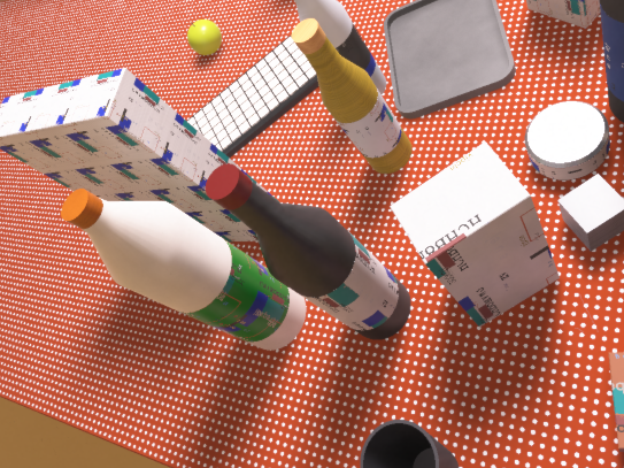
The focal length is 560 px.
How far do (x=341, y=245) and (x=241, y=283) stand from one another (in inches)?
5.73

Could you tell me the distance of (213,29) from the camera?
986 millimetres

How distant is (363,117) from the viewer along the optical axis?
62.4 centimetres

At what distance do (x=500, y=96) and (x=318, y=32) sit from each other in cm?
26.8

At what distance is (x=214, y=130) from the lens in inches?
35.51

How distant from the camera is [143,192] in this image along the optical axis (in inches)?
27.43

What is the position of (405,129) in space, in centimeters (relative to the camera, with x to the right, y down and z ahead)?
(12.5, -13.9, 73.6)

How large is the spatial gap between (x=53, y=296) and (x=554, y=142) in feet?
2.642

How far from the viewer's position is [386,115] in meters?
0.647

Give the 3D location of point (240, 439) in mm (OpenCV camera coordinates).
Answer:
(-83, 242, 661)

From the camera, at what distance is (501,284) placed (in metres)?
0.516

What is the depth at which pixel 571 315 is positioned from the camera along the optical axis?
1.757 ft

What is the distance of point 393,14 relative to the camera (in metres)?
0.820

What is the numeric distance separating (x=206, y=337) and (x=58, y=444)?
118.0 cm

